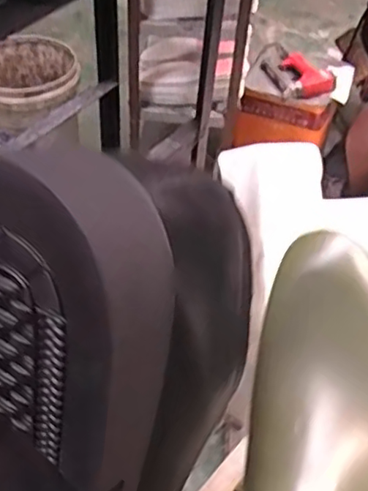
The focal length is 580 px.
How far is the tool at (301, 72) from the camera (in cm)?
159.9
